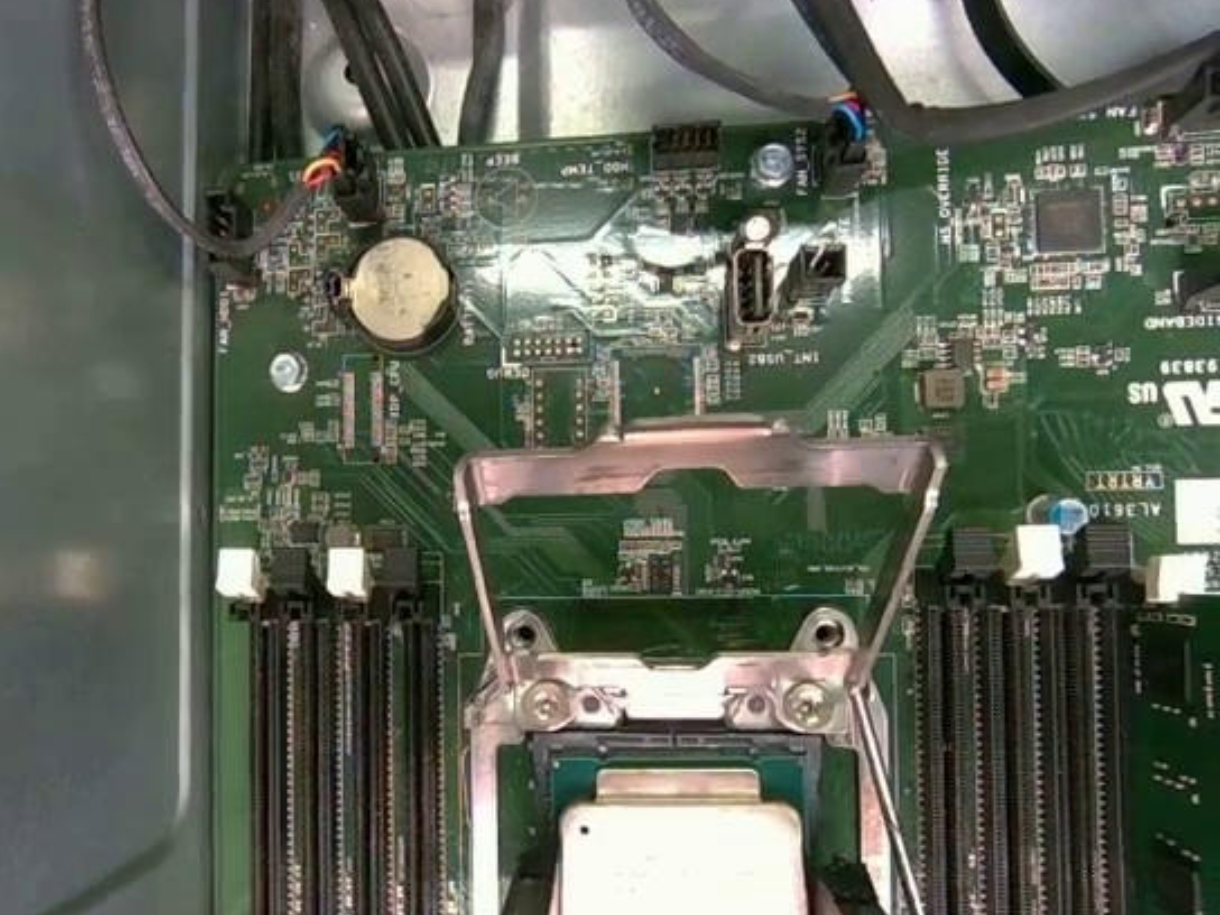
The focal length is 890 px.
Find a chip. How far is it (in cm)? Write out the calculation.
Pixel: (1068, 214)
Edge pixels: (1034, 222), (1104, 222)
Apparent size = 1104 - 1034 = 70 px
Physical size ~ 1.2 cm
Depth = focal length * physical size / apparent size = 890 * 1.2 / 70 = 15.3 cm
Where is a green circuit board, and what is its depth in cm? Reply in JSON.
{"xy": [1008, 319], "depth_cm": 15.9}
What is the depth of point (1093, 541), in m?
0.140
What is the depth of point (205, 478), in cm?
17.8
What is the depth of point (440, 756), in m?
0.169
